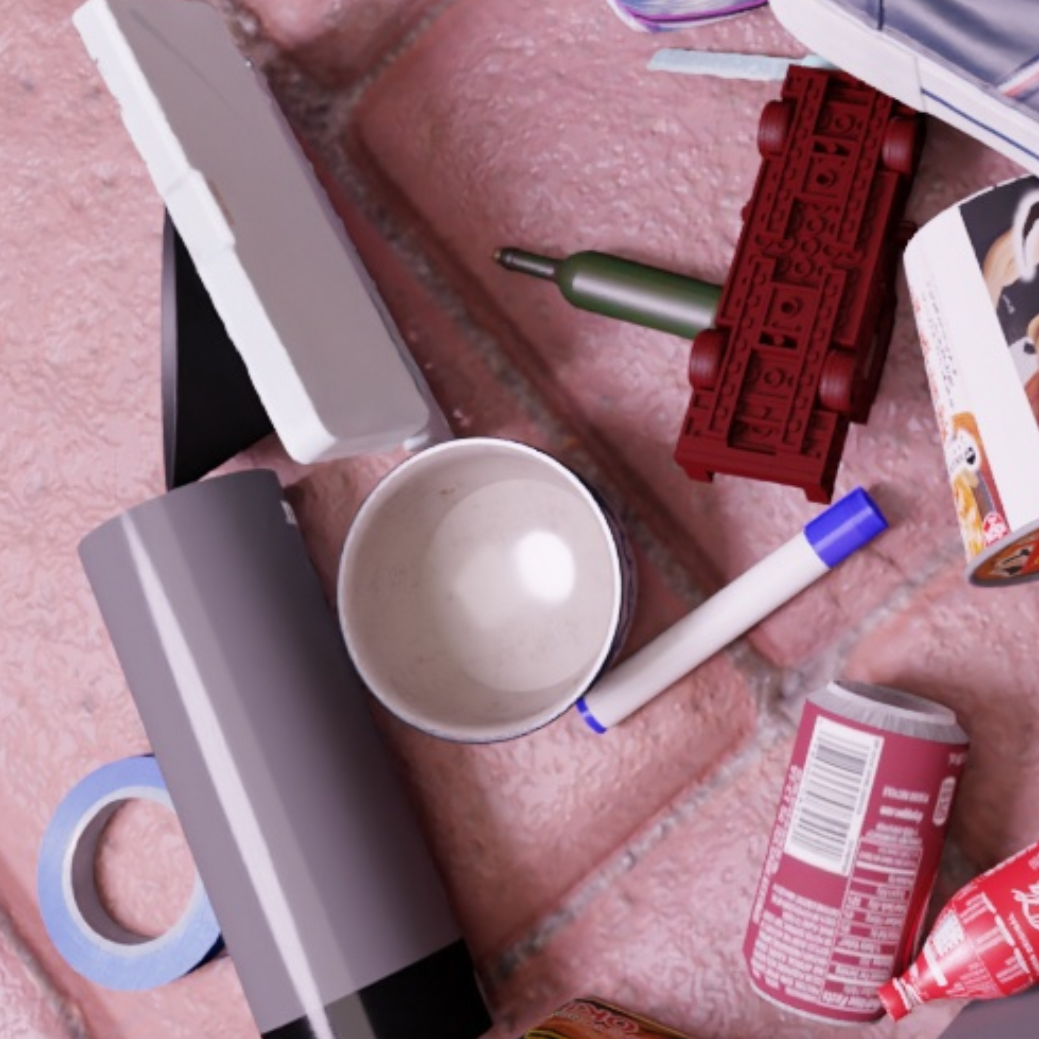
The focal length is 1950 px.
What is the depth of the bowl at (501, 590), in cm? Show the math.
Edge pixels: (482, 438), (482, 743)
True size ≈ 12.0 cm
Apparent size = 743 − 438 = 305 px
Distance = focal length × true size ÷ apparent size = 1950 × 12.0 ÷ 305 = 76.7 cm
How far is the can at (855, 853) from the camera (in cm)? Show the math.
Edge pixels: (895, 688), (812, 1019)
True size ≈ 12.6 cm
Apparent size = √((895 − 812)² + (1019 − 688)²) = 341 px
Distance = focal length × true size ÷ apparent size = 1950 × 12.6 ÷ 341 = 72.1 cm
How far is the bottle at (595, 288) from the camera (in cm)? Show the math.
Edge pixels: (495, 254), (716, 318)
True size ≈ 9.3 cm
Apparent size = √((716 − 495)² + (318 − 254)²) = 230 px
Distance = focal length × true size ÷ apparent size = 1950 × 9.3 ÷ 230 = 78.8 cm
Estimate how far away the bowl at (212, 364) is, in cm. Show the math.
Edge pixels: (170, 215), (181, 485)
True size ≈ 11.0 cm
Apparent size = √((181 − 170)² + (485 − 215)²) = 270 px
Distance = focal length × true size ÷ apparent size = 1950 × 11.0 ÷ 270 = 79.4 cm
